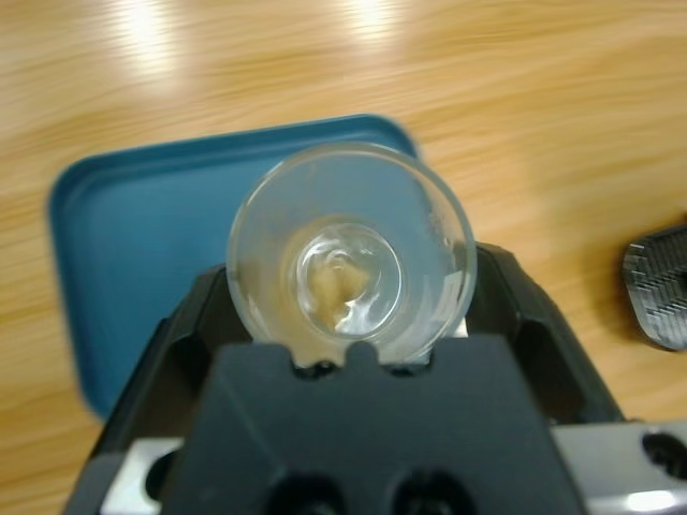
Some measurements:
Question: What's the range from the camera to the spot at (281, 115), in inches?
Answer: The camera is 8.8 inches from the spot at (281, 115).

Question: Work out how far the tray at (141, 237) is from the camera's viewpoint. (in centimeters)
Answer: The depth is 20.5 centimeters.

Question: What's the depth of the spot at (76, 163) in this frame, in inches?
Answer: Around 7.9 inches.

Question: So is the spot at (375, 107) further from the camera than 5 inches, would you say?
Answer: yes

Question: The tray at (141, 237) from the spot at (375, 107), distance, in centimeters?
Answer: The distance is about 18.4 centimeters.

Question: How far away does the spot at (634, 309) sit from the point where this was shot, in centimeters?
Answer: It's about 21.3 centimeters away.

